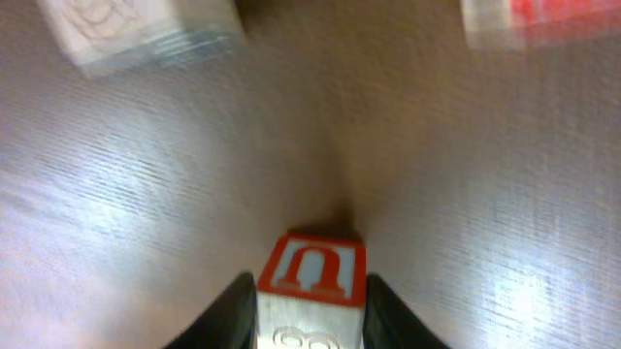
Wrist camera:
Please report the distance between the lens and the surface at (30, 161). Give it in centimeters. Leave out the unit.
12.4

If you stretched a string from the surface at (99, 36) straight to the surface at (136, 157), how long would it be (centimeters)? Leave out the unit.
5.7

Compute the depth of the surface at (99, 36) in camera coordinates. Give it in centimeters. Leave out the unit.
6.4

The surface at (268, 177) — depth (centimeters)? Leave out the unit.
10.4

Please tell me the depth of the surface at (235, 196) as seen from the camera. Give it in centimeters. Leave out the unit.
11.0

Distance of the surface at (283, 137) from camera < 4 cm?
no

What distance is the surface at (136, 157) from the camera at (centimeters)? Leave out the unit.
11.2

